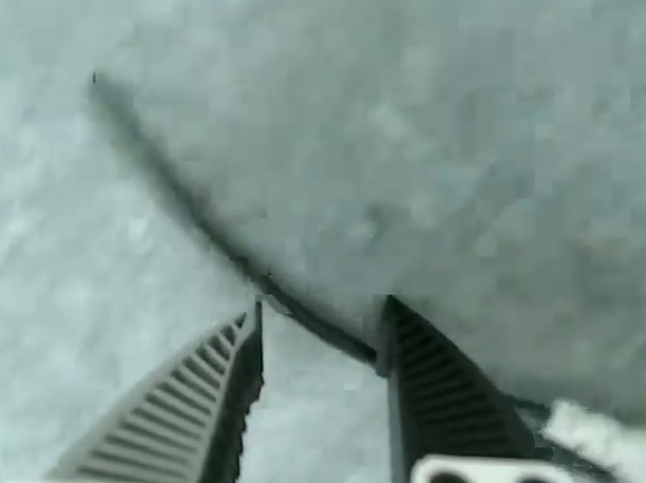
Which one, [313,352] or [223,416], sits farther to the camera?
[313,352]

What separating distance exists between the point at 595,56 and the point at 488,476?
87 mm

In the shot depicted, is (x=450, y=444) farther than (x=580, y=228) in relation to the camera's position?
No

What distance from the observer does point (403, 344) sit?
0.377 feet

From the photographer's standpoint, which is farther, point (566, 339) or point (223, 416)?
point (566, 339)

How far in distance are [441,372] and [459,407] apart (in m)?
0.01

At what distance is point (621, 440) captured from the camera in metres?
0.12

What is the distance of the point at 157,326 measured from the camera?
0.472 ft

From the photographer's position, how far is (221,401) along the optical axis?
0.09 meters

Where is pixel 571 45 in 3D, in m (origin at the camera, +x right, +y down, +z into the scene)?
(0.052, -0.041, 0.113)

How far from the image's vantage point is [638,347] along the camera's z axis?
125 mm

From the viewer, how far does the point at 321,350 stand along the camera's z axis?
136mm

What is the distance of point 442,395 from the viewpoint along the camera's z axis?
3.90 inches

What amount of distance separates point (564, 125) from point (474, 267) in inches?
1.45

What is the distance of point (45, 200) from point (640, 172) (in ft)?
0.47

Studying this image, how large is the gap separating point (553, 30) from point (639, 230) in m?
0.05

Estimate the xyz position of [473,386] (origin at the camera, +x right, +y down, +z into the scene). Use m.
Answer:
(0.028, 0.027, 0.101)

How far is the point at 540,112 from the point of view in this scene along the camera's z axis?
0.385 ft

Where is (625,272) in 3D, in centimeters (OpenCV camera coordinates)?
(6.8, 0.7, 12.2)

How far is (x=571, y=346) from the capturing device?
5.02 inches
